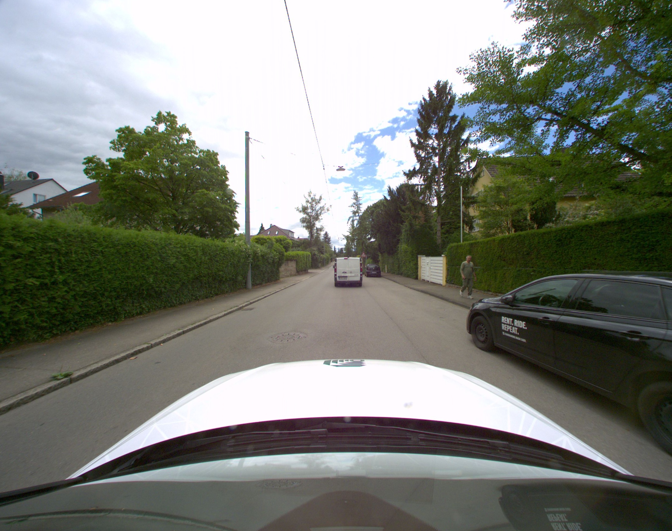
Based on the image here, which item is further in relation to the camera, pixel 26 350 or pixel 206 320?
pixel 206 320

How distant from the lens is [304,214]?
5594cm

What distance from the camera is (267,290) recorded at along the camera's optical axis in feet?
46.6

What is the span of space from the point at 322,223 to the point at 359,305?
5463cm

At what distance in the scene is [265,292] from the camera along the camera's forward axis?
43.8 ft

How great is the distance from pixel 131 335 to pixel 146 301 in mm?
2169

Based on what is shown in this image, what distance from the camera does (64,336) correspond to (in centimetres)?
510

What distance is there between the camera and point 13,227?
13.6 ft

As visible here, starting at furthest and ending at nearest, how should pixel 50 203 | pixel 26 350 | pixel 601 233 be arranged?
pixel 50 203, pixel 601 233, pixel 26 350

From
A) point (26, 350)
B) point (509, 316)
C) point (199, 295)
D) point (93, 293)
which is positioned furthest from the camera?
point (199, 295)

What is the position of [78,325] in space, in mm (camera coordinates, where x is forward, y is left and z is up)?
(5470, 5698, -1324)

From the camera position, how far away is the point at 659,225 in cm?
490

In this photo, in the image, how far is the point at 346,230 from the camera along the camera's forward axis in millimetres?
62767

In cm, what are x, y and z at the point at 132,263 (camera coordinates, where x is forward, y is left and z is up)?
(644, 533, 0)

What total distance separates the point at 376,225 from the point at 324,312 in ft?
74.9

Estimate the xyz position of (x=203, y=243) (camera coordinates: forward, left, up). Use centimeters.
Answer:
(971, 531, 80)

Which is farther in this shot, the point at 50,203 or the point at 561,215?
the point at 50,203

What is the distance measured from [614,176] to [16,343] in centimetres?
1392

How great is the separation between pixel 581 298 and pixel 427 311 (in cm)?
511

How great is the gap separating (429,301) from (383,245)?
21.7 metres

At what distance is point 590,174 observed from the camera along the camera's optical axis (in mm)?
5466

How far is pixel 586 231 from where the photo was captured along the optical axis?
6.42m

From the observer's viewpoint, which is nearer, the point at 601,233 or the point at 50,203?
the point at 601,233
